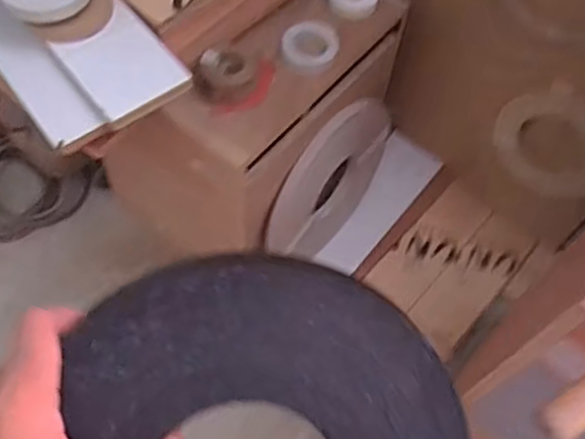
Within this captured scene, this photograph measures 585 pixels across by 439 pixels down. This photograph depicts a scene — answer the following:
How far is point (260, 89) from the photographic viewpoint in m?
1.09

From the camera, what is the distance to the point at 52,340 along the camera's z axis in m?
0.30

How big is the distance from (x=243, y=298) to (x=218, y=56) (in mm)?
822

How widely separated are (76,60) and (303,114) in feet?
1.25

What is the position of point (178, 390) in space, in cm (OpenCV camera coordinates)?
(-5.4, 8.2, 31.8)

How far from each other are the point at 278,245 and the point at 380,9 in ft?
1.62

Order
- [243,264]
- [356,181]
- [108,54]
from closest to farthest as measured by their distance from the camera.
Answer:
[243,264], [108,54], [356,181]

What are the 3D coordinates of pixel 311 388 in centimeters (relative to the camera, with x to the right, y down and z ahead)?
(0.9, 8.3, 32.7)

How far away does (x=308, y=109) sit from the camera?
114.1cm

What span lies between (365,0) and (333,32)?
0.371 feet

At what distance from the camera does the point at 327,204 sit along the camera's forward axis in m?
1.42

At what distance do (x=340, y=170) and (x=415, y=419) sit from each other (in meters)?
1.07

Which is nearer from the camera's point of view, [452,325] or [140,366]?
[140,366]

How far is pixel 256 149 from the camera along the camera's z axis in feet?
3.47

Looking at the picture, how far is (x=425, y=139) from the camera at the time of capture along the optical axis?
168.0cm

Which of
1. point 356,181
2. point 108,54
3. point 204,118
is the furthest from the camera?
point 356,181

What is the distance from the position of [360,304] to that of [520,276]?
4.529 feet

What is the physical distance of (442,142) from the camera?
1.65m

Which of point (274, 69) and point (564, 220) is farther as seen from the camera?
point (564, 220)

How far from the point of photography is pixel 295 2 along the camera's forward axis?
1.18 meters

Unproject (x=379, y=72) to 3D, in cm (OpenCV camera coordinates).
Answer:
(17.4, -29.2, 130.6)

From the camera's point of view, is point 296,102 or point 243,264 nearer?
point 243,264

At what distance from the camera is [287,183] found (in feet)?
4.06
